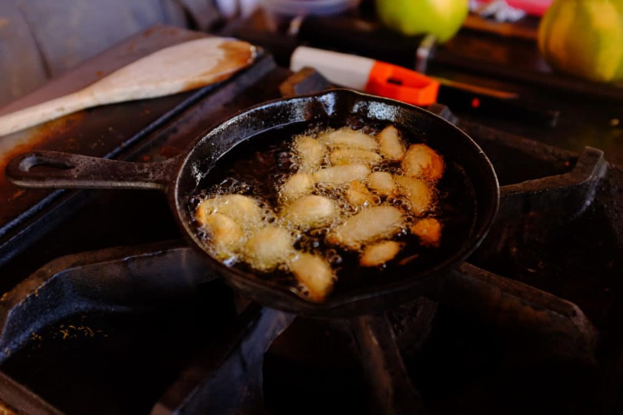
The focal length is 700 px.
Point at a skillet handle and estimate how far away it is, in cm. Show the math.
Position in the image: (86, 172)
Edge pixels: (5, 168), (174, 175)
Span in pixels = sqrt((174 - 5)^2 + (175 - 168)^2) = 169 px
Actual span: about 8.8 cm
Distance = focal length * actual span / span in pixels = 700 * 8.8 / 169 = 36.4 cm
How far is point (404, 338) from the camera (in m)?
0.380
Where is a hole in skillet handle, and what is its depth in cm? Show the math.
Position in the image: (43, 163)
Edge pixels: (19, 162), (75, 164)
Span in pixels = sqrt((75 - 19)^2 + (164 - 162)^2) = 56 px
Actual span: about 3.0 cm
Distance = focal length * actual span / span in pixels = 700 * 3.0 / 56 = 37.5 cm
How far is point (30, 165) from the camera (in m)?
0.375
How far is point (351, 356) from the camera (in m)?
0.378
